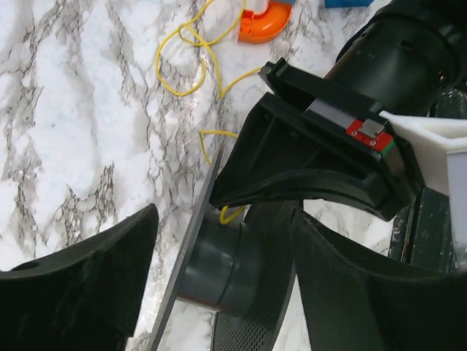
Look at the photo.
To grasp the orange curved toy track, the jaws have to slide right.
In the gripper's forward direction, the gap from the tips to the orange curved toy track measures 294 millimetres.
